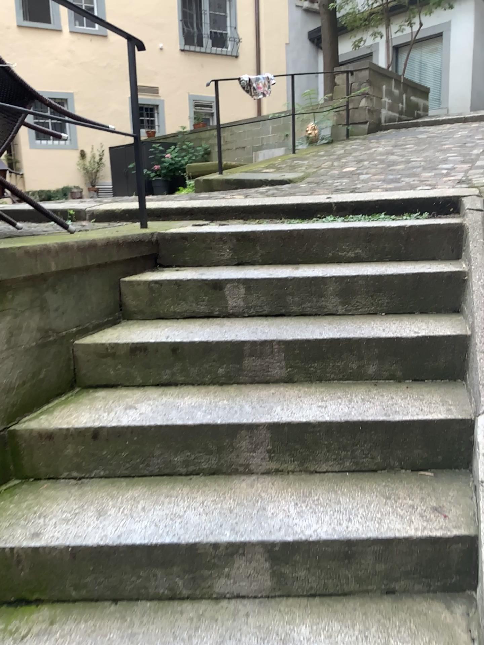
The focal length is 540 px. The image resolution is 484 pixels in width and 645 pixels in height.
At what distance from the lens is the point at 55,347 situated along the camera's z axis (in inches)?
75.9

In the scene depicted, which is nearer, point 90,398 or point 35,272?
point 35,272

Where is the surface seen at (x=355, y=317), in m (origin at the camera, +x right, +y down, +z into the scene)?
(0.46, 0.01, 2.19)

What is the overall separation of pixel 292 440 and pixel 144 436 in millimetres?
476

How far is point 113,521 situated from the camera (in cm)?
149

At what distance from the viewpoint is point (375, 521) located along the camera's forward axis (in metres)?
1.47

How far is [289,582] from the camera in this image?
1447 mm

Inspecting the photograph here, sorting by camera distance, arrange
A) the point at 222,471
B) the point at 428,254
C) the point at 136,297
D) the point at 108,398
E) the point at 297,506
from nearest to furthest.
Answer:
the point at 297,506 < the point at 222,471 < the point at 108,398 < the point at 136,297 < the point at 428,254

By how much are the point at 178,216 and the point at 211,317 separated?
957mm

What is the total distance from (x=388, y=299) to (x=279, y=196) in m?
1.17

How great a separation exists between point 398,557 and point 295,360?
77 cm

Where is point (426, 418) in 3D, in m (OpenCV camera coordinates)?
(0.59, 0.33, 1.72)

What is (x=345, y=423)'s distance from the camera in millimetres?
1726

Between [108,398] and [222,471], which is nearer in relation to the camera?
[222,471]

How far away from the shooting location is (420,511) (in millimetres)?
1506

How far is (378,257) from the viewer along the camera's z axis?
8.13 feet

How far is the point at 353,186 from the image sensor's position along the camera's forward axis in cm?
334

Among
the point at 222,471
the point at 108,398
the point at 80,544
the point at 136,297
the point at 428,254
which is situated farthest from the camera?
the point at 428,254

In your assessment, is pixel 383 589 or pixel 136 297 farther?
pixel 136 297

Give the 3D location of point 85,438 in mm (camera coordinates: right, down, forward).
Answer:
(-497, 394, 1728)

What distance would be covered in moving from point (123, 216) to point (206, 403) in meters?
1.68

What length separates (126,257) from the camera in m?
2.35

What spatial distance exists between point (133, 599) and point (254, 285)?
1.29 metres
